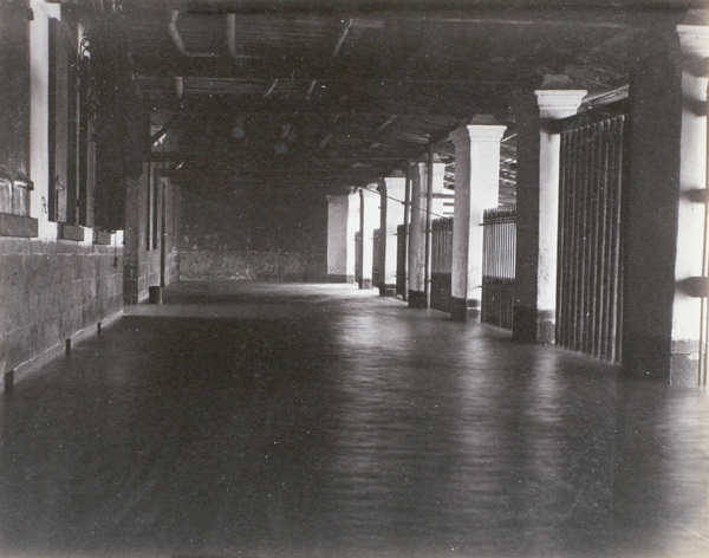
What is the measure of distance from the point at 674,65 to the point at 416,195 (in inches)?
456

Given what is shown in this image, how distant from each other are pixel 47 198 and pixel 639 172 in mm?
6202

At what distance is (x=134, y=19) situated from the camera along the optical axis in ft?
31.5

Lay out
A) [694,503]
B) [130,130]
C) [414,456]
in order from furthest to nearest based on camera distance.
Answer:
[130,130] > [414,456] > [694,503]

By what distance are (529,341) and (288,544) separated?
28.0ft

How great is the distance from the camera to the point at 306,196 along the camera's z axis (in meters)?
32.5

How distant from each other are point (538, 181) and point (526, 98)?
125 centimetres

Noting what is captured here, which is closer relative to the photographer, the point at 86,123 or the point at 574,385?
the point at 574,385

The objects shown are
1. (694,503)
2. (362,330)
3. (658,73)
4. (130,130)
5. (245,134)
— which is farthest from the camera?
(245,134)

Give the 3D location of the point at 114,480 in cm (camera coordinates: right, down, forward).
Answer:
(-121, 101, 404)

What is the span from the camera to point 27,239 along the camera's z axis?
7473mm

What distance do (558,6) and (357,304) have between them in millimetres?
15010

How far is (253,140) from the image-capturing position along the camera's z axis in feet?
61.9

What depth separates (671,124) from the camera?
25.6 feet

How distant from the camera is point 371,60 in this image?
36.5ft

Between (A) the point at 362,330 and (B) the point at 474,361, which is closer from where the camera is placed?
(B) the point at 474,361

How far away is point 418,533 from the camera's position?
3.32 meters

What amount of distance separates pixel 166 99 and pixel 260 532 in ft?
36.5

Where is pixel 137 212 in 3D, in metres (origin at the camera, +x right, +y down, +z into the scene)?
(-4.77, -1.47, 17.67)

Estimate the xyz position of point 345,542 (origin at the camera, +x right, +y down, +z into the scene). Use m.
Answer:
(-0.04, 1.05, 3.21)

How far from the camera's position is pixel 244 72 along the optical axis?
37.7 feet

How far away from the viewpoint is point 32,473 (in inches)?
165

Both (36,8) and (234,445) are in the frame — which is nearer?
(234,445)
